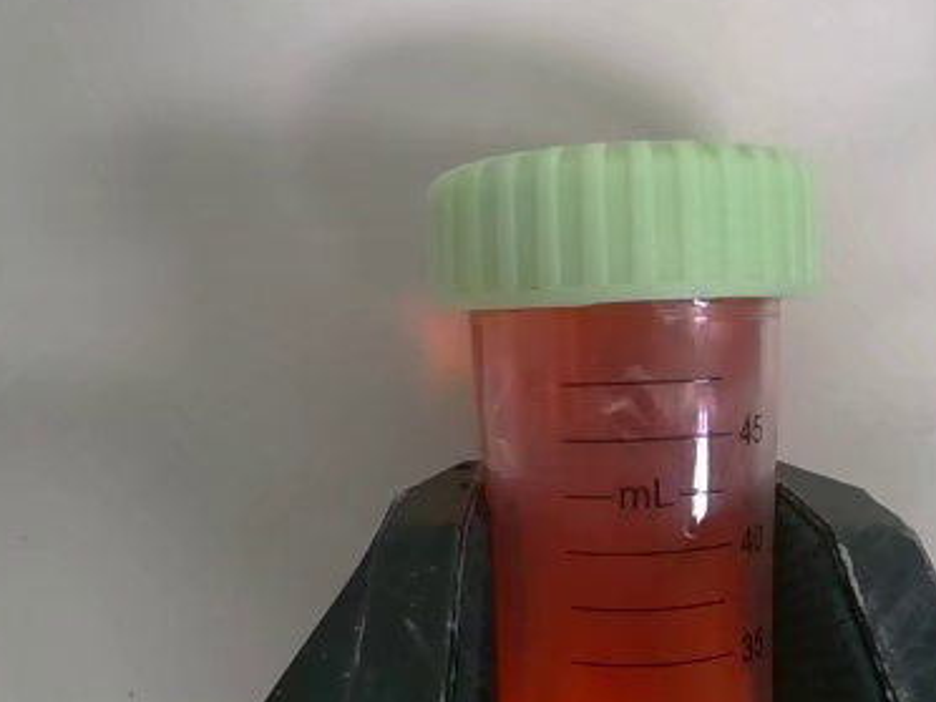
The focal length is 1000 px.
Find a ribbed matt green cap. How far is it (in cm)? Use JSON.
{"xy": [562, 227], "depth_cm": 7.7}
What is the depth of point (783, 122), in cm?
9.9
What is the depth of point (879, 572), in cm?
7.5
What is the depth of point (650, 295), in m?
0.076
